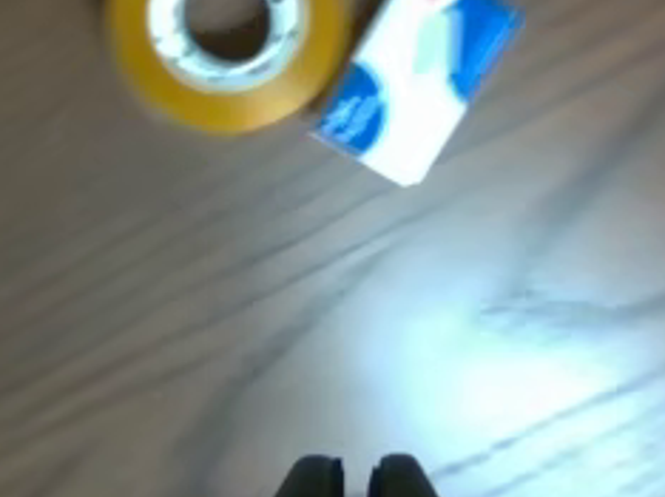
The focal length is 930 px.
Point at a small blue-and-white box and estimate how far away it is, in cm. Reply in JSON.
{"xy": [441, 32], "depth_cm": 22.8}
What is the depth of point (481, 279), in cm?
25.9
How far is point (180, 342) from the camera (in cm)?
25.0
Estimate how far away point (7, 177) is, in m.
0.235
